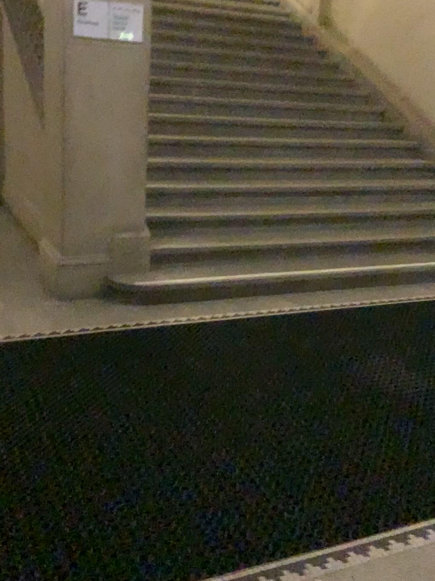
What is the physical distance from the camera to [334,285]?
4.92 metres

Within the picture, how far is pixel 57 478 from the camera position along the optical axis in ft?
8.14

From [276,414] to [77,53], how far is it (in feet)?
8.19

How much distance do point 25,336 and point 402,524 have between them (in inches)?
88.9

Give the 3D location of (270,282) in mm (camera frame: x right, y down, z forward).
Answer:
(376, -59, 4857)

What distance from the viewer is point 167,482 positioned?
2511 millimetres

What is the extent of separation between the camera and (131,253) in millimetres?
4793

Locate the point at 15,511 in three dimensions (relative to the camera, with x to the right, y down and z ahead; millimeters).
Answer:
(-659, 718, 2294)

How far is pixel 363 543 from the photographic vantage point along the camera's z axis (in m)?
2.24

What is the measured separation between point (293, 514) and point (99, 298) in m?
2.44

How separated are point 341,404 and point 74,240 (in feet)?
6.87

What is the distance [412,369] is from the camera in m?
3.62

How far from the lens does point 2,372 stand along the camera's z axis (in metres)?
3.31

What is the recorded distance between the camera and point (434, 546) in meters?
2.26

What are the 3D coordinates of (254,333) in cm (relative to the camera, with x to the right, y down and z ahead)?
(22, 25, 403)

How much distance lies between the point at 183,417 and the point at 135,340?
932mm

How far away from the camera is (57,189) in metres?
4.36

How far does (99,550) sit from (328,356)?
75.6 inches
